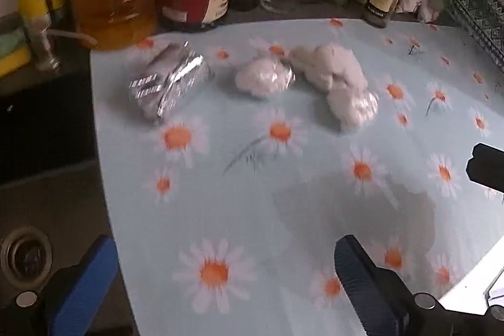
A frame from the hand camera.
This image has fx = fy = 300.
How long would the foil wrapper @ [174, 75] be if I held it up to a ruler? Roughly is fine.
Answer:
Approximately 8 cm
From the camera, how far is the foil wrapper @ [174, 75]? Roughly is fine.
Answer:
Approximately 28 cm
